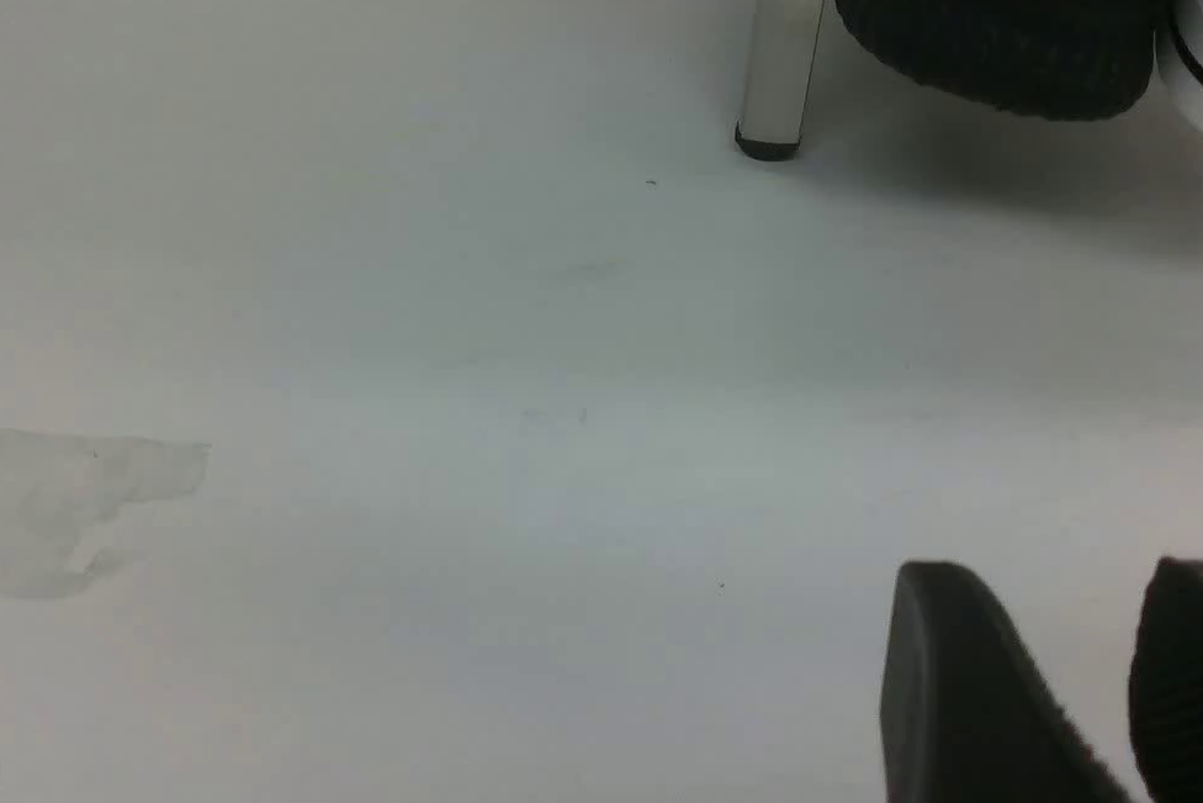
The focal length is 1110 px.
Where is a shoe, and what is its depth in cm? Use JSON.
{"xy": [1001, 3], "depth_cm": 26.4}
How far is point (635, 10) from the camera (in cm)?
43.9
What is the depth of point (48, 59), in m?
0.385
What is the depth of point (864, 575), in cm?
25.9
